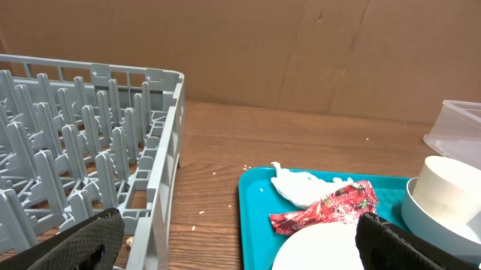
1. Is 43 centimetres more than the distance from the fingertips to the red printed wrapper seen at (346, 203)?
yes
2. Side offset from my fingertips to the cup, in centimeters? Leave out the unit. Positive means right.
+24.4
3. How much approach distance remains between the fingertips and the cup, in centimeters? Leave out the unit.
15.8
